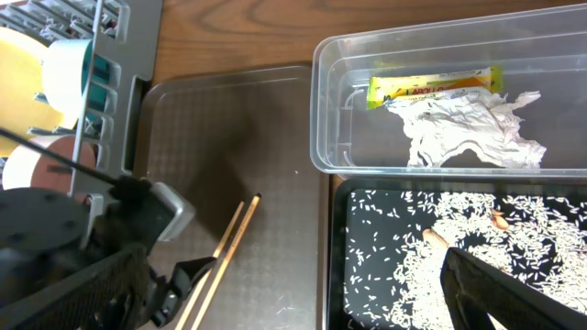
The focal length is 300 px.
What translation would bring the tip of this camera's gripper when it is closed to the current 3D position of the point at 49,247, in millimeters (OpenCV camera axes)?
(-144, 15, 81)

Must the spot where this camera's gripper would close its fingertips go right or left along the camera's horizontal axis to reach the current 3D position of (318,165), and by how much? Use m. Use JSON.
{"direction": "right", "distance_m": 0.025}

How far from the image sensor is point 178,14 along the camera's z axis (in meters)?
0.485

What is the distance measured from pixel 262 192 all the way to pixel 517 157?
0.923ft

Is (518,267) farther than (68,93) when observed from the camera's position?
No

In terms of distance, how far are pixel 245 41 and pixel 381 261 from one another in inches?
13.78

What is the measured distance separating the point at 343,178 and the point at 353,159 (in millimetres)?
25

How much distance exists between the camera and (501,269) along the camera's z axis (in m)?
0.298

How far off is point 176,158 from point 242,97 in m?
0.134

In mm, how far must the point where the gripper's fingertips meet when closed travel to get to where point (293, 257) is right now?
280

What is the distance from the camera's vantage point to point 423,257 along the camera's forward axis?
0.322 meters

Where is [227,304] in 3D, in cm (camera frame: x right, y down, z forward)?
(-8.2, 18.2, 38.2)

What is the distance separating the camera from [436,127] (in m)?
0.312

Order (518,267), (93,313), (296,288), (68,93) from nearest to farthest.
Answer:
(93,313) < (518,267) < (296,288) < (68,93)

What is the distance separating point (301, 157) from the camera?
38.0 cm

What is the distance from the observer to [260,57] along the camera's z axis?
423 mm

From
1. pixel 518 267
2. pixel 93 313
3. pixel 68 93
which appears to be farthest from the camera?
pixel 68 93

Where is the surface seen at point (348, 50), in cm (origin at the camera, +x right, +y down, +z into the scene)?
(5.8, -11.3, 29.7)

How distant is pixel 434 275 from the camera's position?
12.44 inches

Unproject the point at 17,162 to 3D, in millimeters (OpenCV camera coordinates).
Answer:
(-331, -1, 358)

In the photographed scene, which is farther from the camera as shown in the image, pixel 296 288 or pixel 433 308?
pixel 296 288

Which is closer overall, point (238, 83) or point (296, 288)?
point (296, 288)

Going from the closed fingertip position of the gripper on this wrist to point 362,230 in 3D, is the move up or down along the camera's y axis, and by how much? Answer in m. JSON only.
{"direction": "down", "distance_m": 0.043}

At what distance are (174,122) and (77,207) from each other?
0.259 m

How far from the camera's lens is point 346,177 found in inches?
13.99

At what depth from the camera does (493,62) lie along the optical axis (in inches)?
12.37

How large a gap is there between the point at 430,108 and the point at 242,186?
9.72 inches
